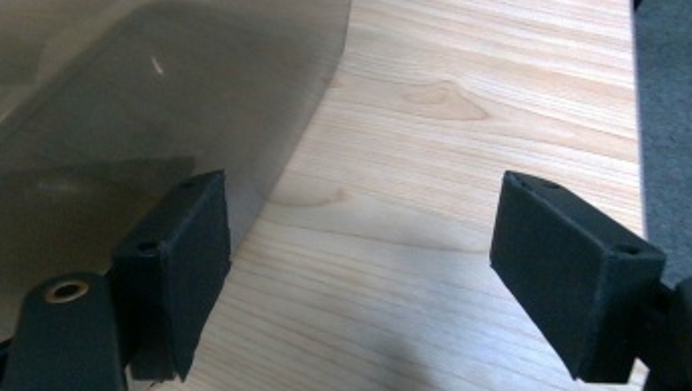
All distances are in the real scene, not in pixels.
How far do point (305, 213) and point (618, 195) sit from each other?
4.74 inches

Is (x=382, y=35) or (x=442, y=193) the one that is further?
(x=382, y=35)

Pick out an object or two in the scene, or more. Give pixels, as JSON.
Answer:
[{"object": "box", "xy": [95, 101]}]

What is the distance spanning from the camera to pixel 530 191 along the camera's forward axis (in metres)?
0.092

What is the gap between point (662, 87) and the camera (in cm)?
114.3

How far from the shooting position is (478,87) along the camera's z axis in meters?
0.205

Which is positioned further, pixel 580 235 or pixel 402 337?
pixel 402 337

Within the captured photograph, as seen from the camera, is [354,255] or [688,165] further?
[688,165]

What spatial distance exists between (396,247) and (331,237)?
0.075ft

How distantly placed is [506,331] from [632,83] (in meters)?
0.145

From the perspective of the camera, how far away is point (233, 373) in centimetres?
13.0

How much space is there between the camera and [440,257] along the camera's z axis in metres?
0.155

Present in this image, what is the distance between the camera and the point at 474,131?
189 millimetres

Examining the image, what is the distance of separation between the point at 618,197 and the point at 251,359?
0.147 metres

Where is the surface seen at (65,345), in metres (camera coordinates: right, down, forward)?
(-0.035, 0.019, 0.053)

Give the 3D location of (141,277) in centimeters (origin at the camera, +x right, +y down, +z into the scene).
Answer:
(-3.2, 1.3, 6.6)

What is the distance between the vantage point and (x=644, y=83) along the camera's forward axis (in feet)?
3.775

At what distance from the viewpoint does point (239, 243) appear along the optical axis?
15.4cm
